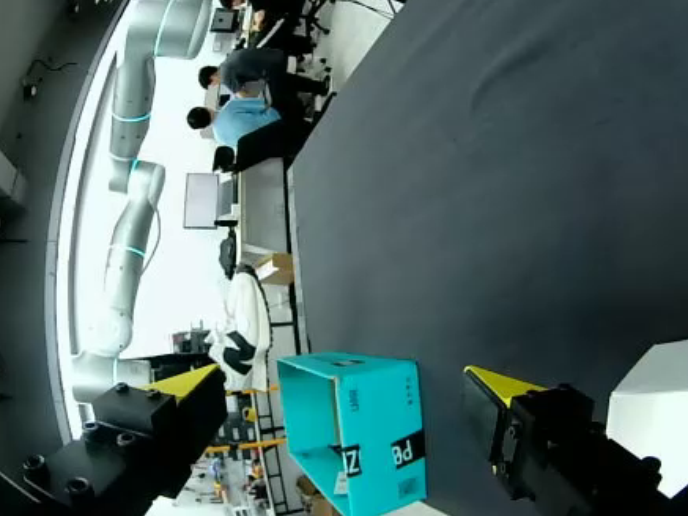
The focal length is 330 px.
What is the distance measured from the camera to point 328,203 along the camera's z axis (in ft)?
2.97

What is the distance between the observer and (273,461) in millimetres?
3106

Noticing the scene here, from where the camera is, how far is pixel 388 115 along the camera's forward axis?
0.62m

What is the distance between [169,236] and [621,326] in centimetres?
347.2

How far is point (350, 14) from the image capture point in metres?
2.41

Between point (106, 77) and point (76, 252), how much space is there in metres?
2.22

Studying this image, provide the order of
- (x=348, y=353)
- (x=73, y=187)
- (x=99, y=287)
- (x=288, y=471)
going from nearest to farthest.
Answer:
(x=348, y=353) < (x=73, y=187) < (x=99, y=287) < (x=288, y=471)

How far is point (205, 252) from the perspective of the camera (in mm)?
3162

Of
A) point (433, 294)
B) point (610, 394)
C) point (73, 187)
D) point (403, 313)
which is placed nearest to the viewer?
point (610, 394)

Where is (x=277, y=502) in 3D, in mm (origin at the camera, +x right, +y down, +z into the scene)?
(-742, 2780, 2969)

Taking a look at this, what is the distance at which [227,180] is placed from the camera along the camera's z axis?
3.19m

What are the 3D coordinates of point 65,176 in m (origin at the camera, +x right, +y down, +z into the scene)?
(-2.596, -0.728, 2.218)

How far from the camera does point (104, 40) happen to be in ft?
8.12

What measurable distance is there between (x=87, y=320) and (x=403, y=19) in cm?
348.7

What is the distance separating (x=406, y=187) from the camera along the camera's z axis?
1.894 feet

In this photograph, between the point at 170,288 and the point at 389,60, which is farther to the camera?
the point at 170,288

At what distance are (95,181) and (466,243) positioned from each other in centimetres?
373.6

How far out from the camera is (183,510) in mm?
2479

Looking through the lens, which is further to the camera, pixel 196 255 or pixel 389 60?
pixel 196 255

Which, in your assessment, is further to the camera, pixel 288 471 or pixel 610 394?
pixel 288 471

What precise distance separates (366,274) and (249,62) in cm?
270.6

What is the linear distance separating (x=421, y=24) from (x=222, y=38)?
4469 mm

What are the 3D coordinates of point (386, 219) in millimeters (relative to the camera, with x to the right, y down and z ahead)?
(83, -75, 642)
